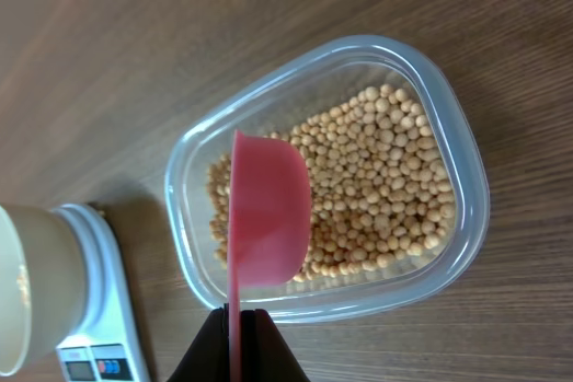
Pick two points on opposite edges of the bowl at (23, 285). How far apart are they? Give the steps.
Actual size ~ 13.7 cm
Opposite edges: (23, 207), (23, 365)
Size in the image = 365 - 207 = 158 px
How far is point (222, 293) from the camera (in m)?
0.204
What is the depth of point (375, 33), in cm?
21.3
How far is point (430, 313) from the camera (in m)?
0.200
